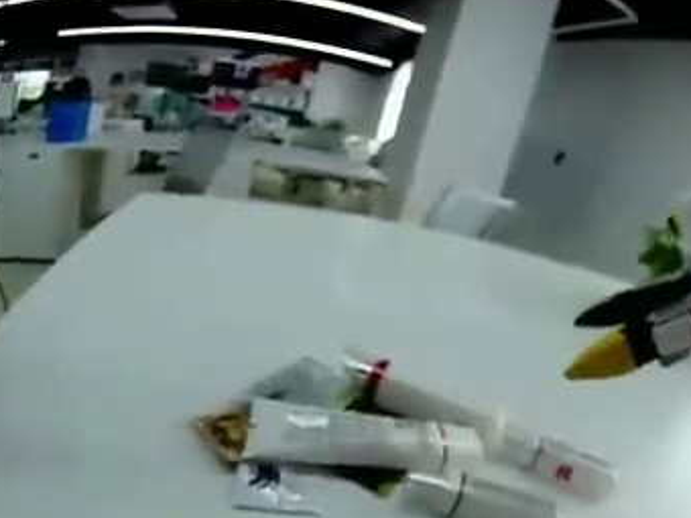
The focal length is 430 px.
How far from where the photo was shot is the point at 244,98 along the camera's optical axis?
4.796m

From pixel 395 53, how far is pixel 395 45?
0.129 meters

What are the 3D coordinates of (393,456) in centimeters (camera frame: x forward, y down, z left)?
(29.8, 14.7, -3.5)

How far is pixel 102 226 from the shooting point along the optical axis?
757 mm

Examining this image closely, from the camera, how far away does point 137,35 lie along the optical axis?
5.123 meters

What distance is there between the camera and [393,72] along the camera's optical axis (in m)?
5.791

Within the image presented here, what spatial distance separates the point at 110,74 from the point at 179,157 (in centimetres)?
428.3

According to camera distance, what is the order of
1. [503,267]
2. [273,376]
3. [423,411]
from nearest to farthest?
[423,411] < [273,376] < [503,267]

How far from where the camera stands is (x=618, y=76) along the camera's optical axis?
2601mm

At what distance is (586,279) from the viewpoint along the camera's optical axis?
1277 millimetres

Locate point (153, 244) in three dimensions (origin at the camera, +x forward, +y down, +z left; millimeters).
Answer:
(699, -39, 332)

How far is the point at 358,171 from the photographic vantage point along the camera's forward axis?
2.719 meters

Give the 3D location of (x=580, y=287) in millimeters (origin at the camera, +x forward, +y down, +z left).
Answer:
(1107, 55, -667)

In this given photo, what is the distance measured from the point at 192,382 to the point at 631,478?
1.507 feet

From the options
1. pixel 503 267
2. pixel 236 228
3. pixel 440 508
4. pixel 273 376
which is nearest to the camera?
pixel 440 508

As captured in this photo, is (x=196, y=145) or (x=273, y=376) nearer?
(x=273, y=376)

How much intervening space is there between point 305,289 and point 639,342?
46.7 centimetres

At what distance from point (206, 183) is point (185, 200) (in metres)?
0.931

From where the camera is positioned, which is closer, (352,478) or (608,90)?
(352,478)

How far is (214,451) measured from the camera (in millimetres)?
292

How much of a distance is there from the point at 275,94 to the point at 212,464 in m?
6.175

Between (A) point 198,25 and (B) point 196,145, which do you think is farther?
(A) point 198,25

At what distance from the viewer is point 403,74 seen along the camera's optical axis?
554.0cm
